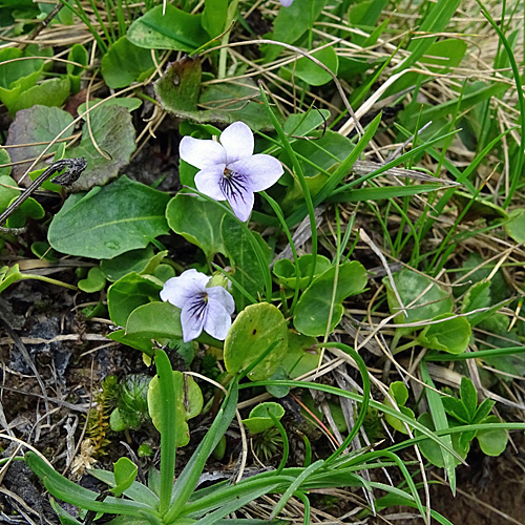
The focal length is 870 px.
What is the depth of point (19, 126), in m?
0.201
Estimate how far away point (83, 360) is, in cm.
18.9
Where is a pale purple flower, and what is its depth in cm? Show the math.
Location: (231, 167)
Endpoints: (184, 138), (265, 189)
Size in the image = sqrt((265 - 184)**2 + (189 - 138)**2) = 96 px
True size ~ 2.0 cm
Depth = focal length * true size / size in the image = 870 * 2.0 / 96 = 18.1 cm
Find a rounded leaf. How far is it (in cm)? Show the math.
Location: (256, 340)
Endpoints: (236, 373), (271, 305)
Size in the image = sqrt((271 - 236)**2 + (373 - 305)**2) = 76 px
True size ~ 1.5 cm
Depth = focal length * true size / size in the image = 870 * 1.5 / 76 = 17.2 cm
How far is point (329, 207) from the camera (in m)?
0.204
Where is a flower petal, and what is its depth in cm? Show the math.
Location: (258, 171)
Endpoints: (228, 167), (281, 173)
Size in the image = sqrt((281 - 228)**2 + (173 - 167)**2) = 53 px
True size ~ 1.1 cm
Depth = focal length * true size / size in the image = 870 * 1.1 / 53 = 18.1 cm
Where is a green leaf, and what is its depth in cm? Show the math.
Location: (82, 492)
Endpoints: (24, 460), (156, 517)
Size in the image = sqrt((156 - 24)**2 + (517 - 460)**2) = 144 px
True size ~ 2.6 cm
Depth = focal length * true size / size in the image = 870 * 2.6 / 144 = 15.7 cm
